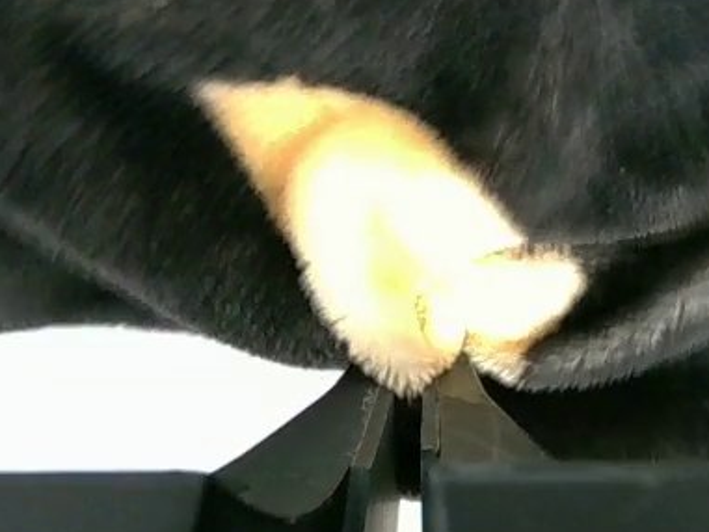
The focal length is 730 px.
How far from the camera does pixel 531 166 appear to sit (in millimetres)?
127

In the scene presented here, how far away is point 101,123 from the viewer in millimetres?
140

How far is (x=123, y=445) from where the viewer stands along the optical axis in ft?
0.624

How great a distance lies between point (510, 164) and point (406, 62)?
0.026 meters

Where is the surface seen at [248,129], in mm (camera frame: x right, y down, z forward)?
(-19, -25, 136)

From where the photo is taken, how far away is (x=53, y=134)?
5.51 inches

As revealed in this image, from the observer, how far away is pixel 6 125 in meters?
0.140

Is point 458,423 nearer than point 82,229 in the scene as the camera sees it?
Yes

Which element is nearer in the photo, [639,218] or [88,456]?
[639,218]

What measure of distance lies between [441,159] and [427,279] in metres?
0.022

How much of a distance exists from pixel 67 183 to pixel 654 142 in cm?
10.8

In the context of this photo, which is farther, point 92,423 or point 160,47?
point 92,423

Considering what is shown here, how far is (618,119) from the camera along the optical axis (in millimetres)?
124

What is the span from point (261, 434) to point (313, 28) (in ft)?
0.330

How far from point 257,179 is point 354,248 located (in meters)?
0.024

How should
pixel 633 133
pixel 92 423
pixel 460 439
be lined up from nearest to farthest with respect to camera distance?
1. pixel 460 439
2. pixel 633 133
3. pixel 92 423

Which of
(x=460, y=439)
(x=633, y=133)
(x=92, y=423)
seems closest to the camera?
(x=460, y=439)

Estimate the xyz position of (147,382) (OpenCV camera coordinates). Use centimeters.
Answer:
(-4.8, 2.7, 17.8)

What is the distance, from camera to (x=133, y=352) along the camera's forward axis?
17.3 cm

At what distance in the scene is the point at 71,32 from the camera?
132 mm

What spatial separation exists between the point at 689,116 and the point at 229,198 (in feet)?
0.284

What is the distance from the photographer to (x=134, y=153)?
0.466 ft

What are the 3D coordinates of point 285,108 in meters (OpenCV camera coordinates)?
(-0.012, -0.028, 0.133)
